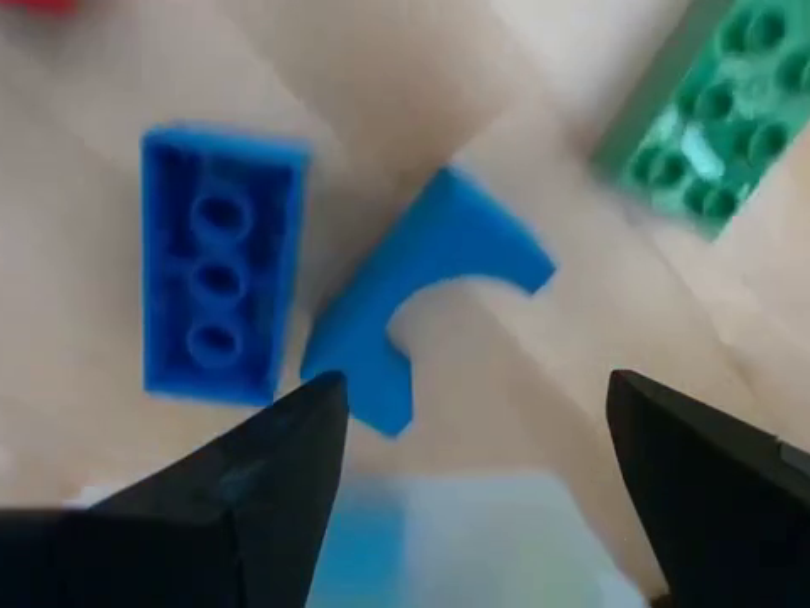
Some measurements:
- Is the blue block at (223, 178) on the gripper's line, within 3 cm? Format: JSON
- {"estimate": false}
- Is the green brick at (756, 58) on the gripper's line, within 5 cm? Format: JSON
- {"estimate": false}
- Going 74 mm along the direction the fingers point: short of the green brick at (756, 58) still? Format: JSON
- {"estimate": false}
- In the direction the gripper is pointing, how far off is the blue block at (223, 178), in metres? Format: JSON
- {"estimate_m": 0.026}
